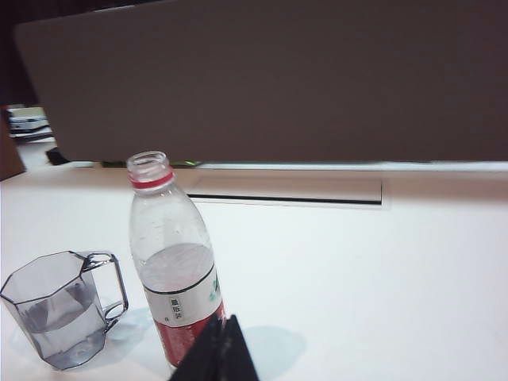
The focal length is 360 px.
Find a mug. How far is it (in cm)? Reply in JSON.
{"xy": [50, 295], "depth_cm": 33.5}
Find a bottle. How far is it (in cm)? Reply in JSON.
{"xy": [171, 252], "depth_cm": 27.3}
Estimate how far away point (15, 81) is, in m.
1.125
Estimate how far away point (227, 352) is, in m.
0.091
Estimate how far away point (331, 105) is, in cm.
67.3
